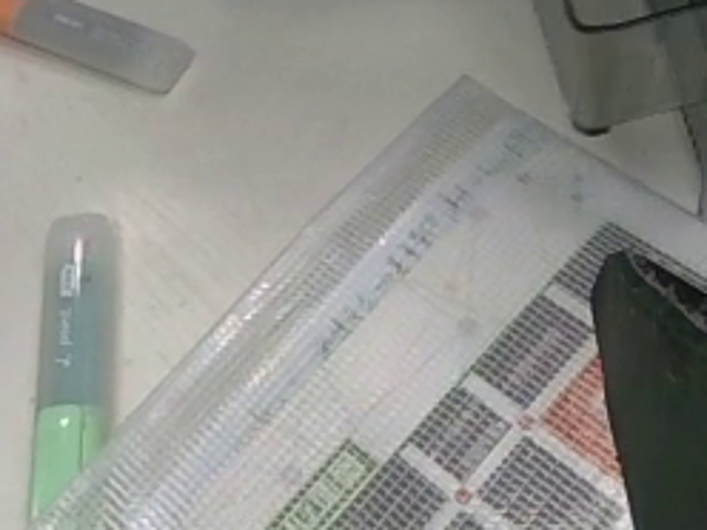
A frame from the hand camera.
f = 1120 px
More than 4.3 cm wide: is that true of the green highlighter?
No
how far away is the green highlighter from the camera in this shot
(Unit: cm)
40
